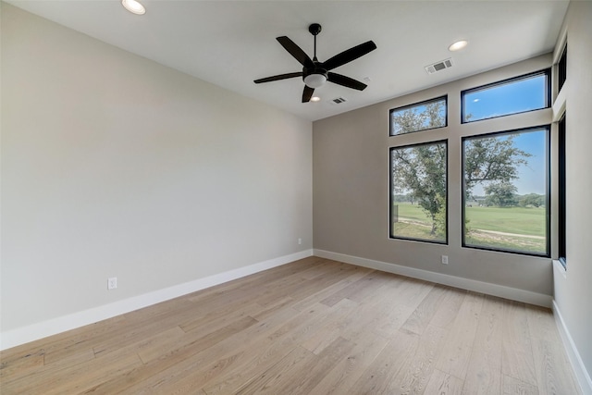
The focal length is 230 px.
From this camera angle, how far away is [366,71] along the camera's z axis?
3.11m

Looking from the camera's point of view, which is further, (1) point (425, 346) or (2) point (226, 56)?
(2) point (226, 56)

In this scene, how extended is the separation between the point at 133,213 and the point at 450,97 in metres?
4.68

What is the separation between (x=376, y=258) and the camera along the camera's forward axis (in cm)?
421

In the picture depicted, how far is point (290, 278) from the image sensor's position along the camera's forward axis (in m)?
3.75

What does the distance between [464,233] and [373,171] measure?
172cm

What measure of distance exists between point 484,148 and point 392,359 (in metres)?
3.07

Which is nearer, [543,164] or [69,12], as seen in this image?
[69,12]

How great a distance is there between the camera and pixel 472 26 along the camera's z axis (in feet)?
7.53

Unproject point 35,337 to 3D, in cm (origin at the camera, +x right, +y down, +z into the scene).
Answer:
(-249, 133, 215)

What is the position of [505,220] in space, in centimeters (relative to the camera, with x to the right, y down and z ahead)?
(284, 31, 305)

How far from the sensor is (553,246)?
2.67 meters

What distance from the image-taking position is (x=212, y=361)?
1908mm

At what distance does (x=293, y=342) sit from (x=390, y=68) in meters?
3.50

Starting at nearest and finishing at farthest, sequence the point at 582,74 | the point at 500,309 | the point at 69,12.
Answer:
1. the point at 582,74
2. the point at 69,12
3. the point at 500,309

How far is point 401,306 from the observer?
2814 millimetres

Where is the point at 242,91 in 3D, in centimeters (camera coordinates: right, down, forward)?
(-88, -176, 373)

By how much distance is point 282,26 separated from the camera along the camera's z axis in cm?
230

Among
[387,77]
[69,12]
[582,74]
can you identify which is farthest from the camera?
[387,77]

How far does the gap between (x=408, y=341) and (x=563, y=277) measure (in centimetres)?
170

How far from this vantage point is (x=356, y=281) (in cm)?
363

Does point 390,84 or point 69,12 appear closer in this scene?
point 69,12

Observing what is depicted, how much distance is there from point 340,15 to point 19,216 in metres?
3.57
